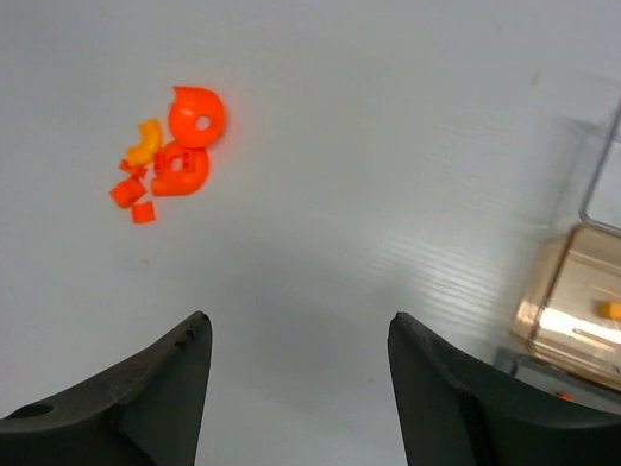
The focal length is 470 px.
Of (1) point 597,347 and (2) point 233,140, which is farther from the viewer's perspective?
(2) point 233,140

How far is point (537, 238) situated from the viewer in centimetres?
32.4

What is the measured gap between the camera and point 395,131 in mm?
349

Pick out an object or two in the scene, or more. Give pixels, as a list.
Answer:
- clear containers (569, 290)

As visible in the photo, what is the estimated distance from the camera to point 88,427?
0.211 feet

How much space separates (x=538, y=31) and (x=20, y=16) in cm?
43.1

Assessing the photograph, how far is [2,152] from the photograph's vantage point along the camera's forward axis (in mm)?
409

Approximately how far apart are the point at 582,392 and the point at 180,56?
38.6 cm

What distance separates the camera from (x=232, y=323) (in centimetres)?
35.7

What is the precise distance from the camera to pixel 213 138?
36.0cm

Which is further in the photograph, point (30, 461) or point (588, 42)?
point (588, 42)

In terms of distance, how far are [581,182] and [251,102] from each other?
24.7 cm

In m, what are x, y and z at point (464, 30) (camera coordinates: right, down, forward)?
(0.113, -0.148, 0.347)

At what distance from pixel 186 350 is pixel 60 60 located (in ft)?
1.275

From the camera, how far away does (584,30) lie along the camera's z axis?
33.2 cm

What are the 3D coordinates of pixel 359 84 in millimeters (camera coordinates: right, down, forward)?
(37, -111, 357)

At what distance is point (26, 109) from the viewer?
0.408m

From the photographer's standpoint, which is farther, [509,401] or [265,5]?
[265,5]
